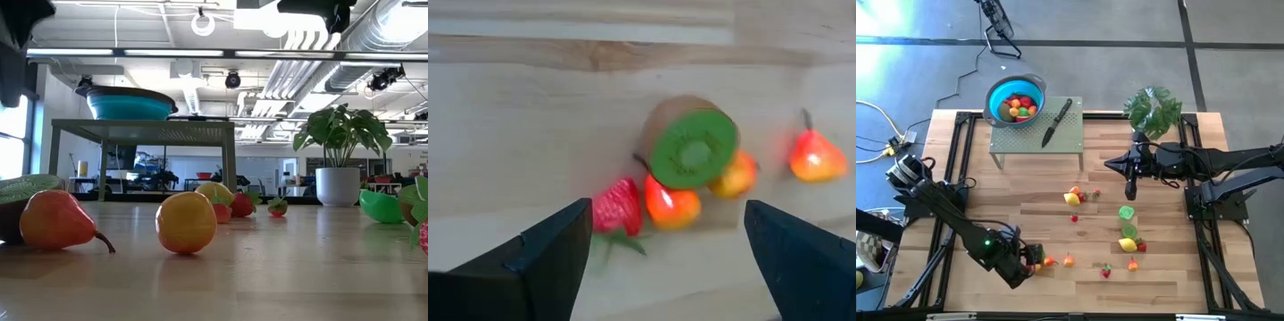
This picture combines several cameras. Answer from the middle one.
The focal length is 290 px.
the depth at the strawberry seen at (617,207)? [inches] 5.9 inches
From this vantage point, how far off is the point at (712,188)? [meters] 0.172 meters
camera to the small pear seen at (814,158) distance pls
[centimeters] 18.9 centimeters
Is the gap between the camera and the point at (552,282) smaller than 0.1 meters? yes
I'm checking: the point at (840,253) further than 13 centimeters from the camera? no
